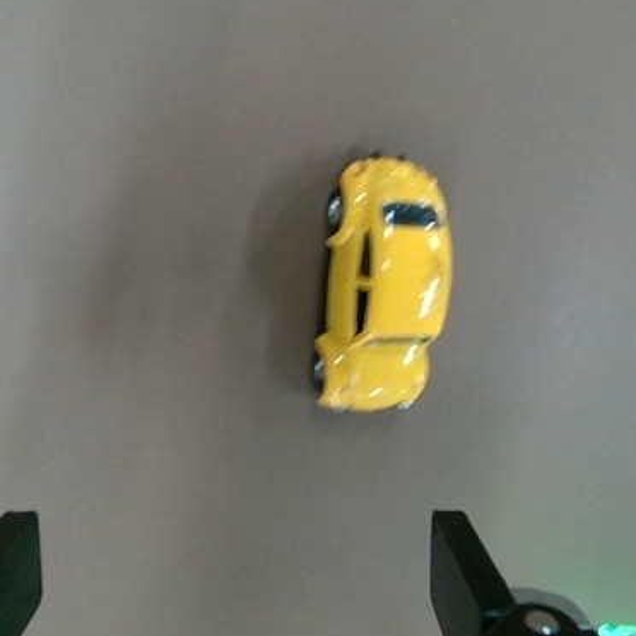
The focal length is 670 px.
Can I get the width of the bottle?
I can't spot any bottle.
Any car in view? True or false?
True.
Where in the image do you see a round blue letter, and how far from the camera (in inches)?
I can't see the round blue letter here.
